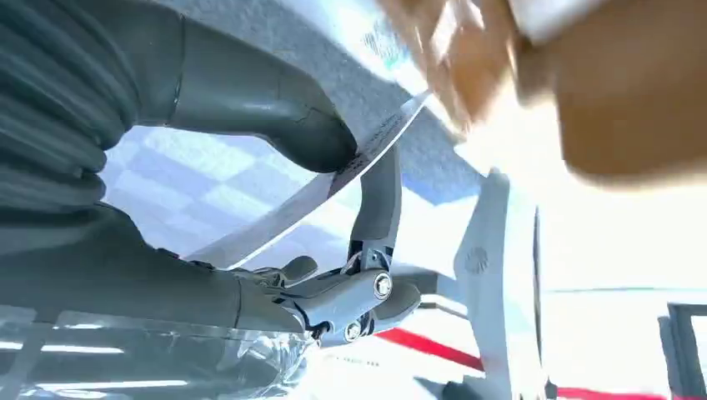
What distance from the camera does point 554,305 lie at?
3.291 metres

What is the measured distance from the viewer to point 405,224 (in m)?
2.517

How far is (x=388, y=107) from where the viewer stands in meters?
1.415

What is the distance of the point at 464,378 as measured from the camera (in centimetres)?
112.7
